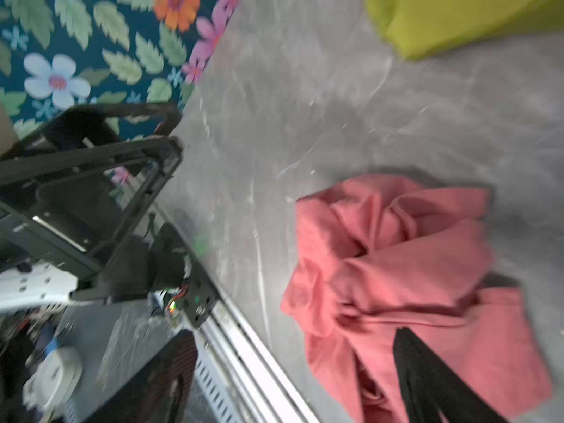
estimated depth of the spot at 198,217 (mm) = 463
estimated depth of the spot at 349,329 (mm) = 202
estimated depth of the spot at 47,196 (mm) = 132
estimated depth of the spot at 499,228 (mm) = 218
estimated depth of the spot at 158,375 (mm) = 72
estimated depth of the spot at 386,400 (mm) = 211
